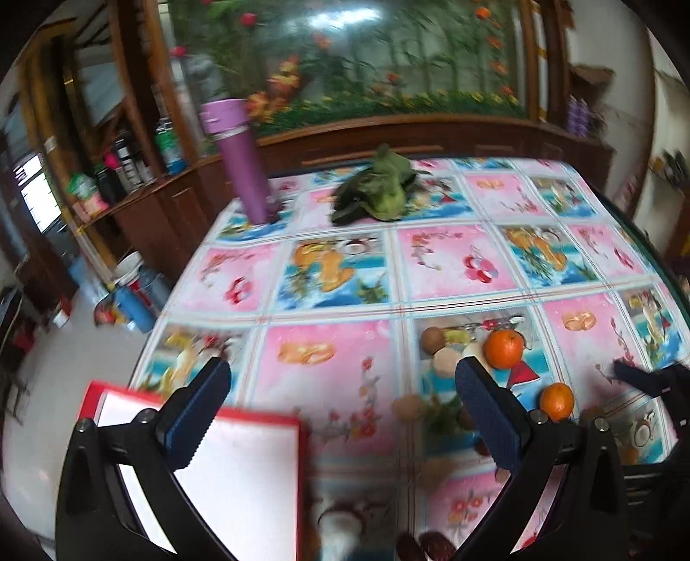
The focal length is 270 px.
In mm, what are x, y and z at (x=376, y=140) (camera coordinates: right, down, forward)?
(151, -634, 1036)

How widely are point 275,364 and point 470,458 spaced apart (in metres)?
0.184

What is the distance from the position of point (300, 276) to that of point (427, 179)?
0.290 metres

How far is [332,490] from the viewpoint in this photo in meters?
0.147

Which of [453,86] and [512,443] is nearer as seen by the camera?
[512,443]

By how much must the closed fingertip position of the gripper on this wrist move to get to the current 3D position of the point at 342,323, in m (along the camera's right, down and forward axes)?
(0.000, 0.002, 0.123)

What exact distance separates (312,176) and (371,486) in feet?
1.750

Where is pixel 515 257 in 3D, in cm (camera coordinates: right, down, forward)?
(21.2, -3.3, 27.3)

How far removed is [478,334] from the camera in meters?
0.217

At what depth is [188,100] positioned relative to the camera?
907 millimetres

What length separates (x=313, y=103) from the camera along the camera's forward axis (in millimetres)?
1016

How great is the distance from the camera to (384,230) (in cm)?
35.1

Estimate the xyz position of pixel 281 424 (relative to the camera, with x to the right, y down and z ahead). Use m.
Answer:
(-0.043, 0.100, 0.167)

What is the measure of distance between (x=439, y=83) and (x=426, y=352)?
1278 millimetres

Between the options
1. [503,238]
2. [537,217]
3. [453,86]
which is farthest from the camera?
[453,86]

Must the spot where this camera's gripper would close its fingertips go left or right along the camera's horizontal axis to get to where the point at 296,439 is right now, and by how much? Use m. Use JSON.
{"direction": "left", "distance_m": 0.030}

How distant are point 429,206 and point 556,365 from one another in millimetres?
290

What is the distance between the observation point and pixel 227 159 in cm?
34.6

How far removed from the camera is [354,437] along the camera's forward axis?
17.5 cm

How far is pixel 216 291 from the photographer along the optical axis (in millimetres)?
318

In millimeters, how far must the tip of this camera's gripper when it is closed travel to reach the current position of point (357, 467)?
101

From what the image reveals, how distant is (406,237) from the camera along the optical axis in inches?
13.04

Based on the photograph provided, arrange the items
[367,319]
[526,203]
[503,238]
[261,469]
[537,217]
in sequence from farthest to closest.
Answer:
[526,203] → [537,217] → [503,238] → [367,319] → [261,469]

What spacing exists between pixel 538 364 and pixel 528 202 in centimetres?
31.2

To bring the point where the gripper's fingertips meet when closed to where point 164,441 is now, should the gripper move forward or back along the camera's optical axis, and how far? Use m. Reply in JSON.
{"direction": "back", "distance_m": 0.076}

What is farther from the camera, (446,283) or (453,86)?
(453,86)

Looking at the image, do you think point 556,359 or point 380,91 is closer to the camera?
point 556,359
